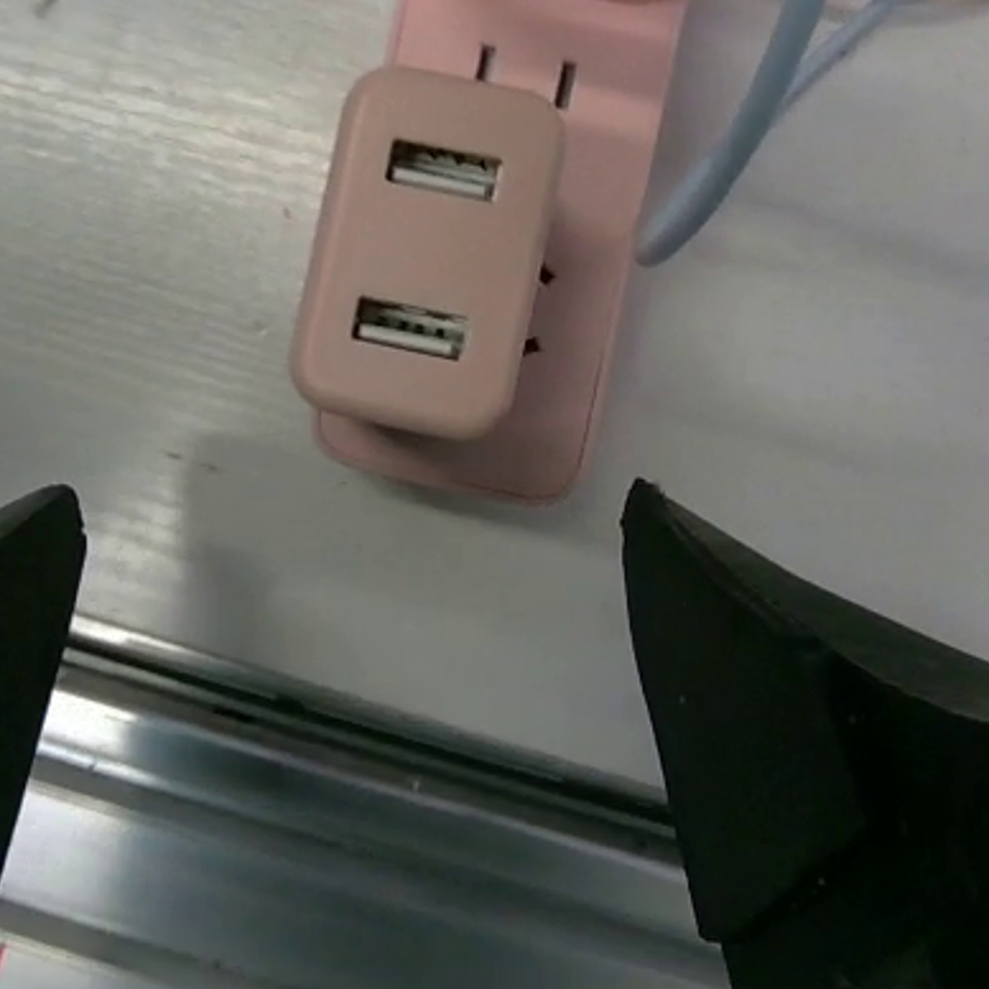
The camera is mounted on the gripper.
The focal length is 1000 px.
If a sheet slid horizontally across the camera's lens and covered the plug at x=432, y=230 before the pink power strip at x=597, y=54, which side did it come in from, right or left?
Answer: left
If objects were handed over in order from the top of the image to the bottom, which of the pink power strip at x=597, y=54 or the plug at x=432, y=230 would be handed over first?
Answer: the pink power strip
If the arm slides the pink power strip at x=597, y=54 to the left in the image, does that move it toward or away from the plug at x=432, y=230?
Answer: toward
